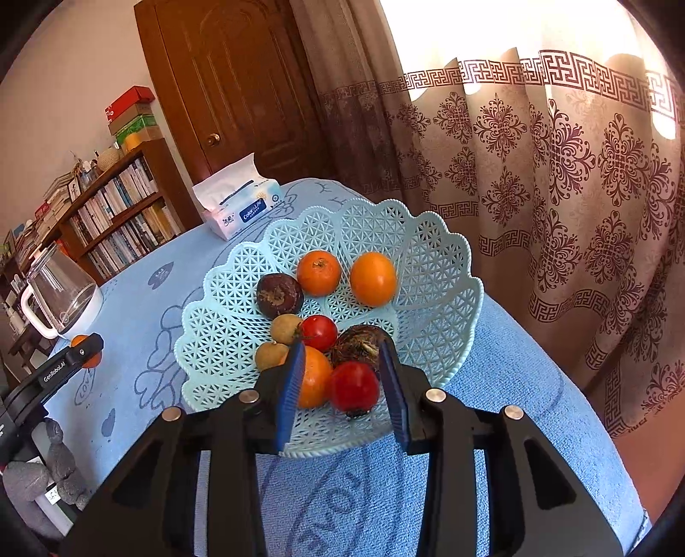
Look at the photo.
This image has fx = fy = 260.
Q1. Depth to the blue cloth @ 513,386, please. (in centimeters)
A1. Roughly 12.6 cm from the viewpoint.

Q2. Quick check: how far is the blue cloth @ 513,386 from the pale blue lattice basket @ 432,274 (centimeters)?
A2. It's about 9.8 cm.

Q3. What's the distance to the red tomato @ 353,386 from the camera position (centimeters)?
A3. Close to 12.6 cm.

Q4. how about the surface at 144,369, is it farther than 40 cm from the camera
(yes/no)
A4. No

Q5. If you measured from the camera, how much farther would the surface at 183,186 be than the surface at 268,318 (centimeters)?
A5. The surface at 183,186 sits 94.1 cm further back.

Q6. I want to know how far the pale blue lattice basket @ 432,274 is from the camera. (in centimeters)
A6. 18.4 cm from the camera.

